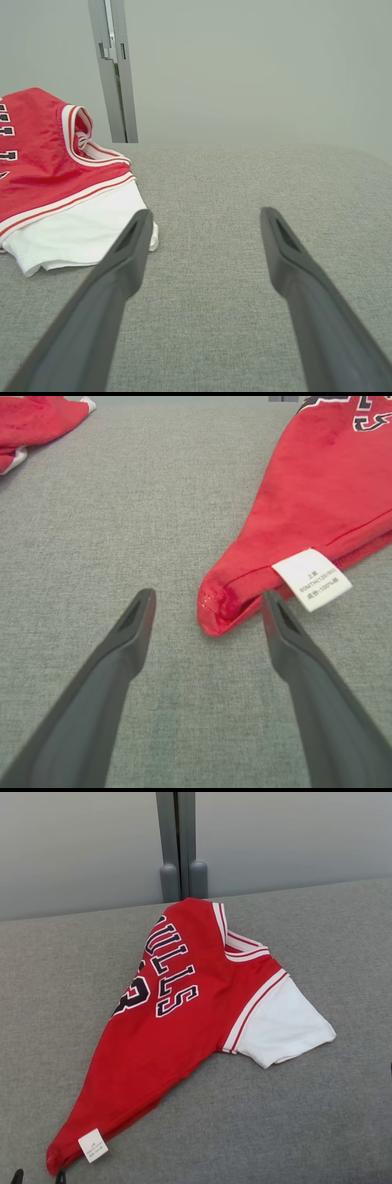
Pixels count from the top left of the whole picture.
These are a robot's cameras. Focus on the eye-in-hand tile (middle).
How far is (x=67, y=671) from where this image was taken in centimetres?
13.9

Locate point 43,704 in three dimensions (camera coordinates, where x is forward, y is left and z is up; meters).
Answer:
(0.133, 0.076, -0.056)

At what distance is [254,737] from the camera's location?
12.5 cm

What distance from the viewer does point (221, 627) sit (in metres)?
0.14

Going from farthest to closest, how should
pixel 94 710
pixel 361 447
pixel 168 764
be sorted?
pixel 361 447 → pixel 168 764 → pixel 94 710

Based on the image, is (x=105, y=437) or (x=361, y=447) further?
(x=105, y=437)

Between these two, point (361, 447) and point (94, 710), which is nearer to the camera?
point (94, 710)

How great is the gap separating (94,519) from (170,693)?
0.14 meters

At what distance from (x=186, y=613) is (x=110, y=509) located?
0.11 m

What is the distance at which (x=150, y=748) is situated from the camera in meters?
0.12

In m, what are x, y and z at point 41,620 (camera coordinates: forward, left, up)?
(0.153, 0.089, -0.017)

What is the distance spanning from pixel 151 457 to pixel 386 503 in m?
0.20

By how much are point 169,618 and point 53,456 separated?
0.23m

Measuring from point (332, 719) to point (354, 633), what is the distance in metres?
0.10

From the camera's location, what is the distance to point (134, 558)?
174 mm

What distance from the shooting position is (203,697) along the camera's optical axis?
5.23 inches

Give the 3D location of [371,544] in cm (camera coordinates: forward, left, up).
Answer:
(16.8, -11.4, 3.1)

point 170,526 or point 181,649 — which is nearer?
point 181,649

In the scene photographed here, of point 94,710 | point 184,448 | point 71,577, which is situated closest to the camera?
point 94,710

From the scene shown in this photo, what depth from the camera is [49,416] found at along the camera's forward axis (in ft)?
0.94

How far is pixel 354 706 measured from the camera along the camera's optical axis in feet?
0.20

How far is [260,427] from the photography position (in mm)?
285
